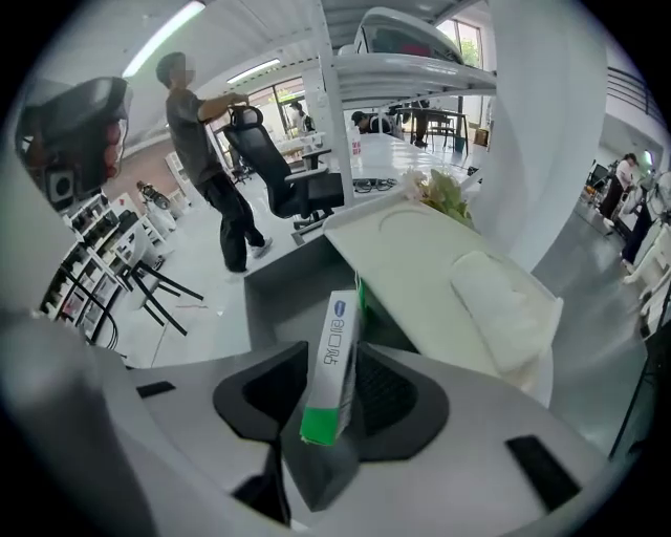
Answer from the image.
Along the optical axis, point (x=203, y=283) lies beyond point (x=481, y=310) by 1321 mm.
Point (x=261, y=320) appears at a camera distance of 170 mm.
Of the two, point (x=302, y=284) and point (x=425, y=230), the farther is point (x=302, y=284).
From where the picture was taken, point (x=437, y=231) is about 159 mm away.
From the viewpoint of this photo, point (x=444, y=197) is 211 mm away.
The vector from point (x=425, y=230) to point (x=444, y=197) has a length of 106 mm.
